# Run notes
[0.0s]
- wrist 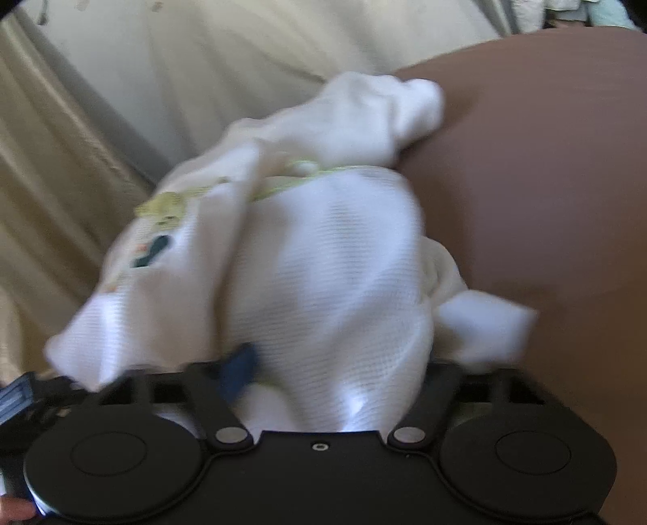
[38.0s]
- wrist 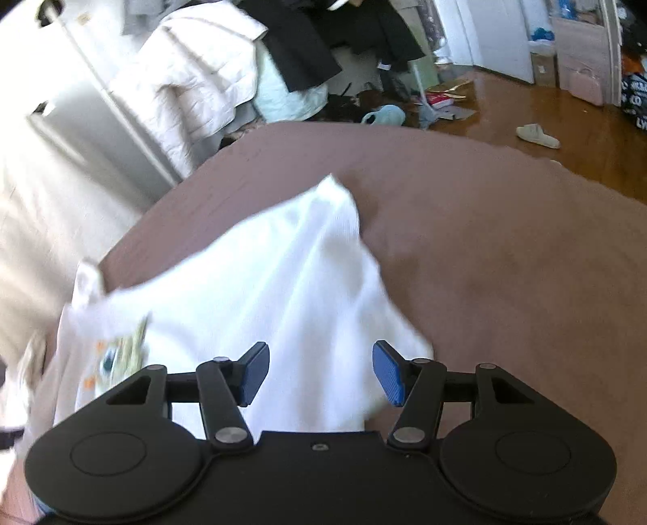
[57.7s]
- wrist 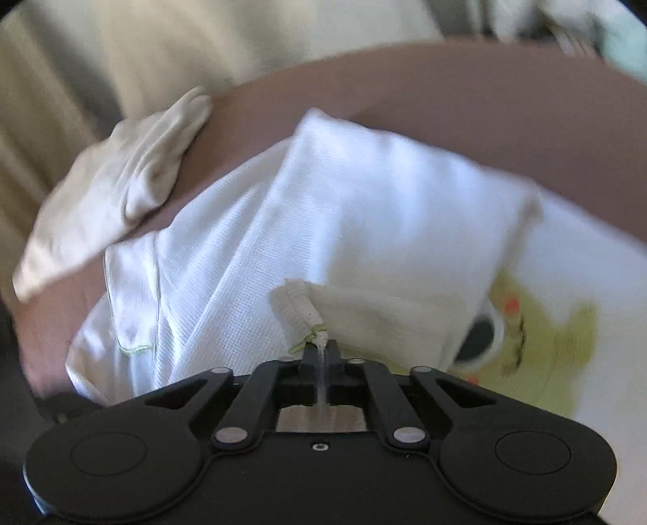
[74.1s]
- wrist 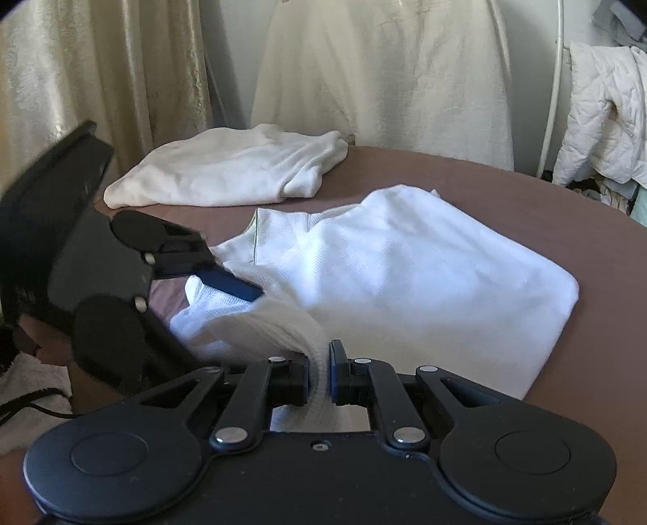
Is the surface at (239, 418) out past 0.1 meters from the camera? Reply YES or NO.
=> NO
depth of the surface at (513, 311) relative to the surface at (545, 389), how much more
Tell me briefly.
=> By about 0.057 meters.
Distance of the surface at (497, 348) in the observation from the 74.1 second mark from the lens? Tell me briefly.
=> Looks like 0.214 meters.
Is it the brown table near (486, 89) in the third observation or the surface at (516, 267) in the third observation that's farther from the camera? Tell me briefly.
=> Farther: the brown table near (486, 89) in the third observation
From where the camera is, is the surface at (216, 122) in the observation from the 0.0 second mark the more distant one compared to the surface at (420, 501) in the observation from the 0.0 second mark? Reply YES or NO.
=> YES
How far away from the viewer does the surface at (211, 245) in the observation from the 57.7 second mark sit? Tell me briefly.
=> Depth: 0.204 meters.
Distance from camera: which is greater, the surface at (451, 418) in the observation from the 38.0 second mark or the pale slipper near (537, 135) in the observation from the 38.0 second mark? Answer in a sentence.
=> The pale slipper near (537, 135) in the observation from the 38.0 second mark is farther.
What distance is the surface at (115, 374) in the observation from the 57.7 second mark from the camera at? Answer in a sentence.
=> It's about 0.212 meters away.
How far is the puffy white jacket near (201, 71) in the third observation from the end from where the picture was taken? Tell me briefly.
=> About 0.787 meters.
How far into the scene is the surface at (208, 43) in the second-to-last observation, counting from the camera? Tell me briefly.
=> Depth: 0.462 meters.
